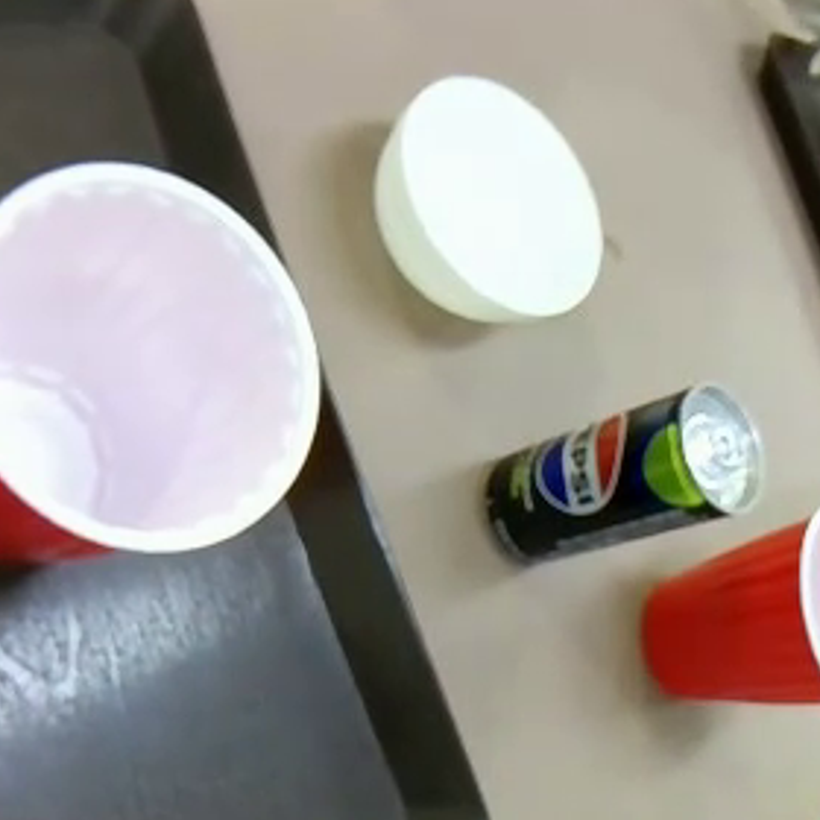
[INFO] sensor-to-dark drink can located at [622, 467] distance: 410 mm.
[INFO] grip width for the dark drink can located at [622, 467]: 48 mm.
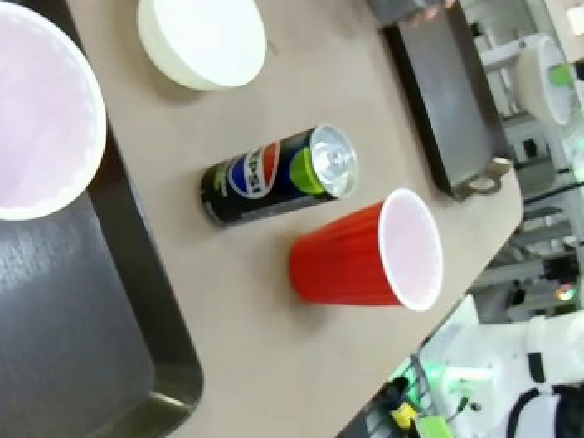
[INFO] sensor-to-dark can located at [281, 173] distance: 408 mm.
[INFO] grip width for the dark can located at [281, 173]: 48 mm.
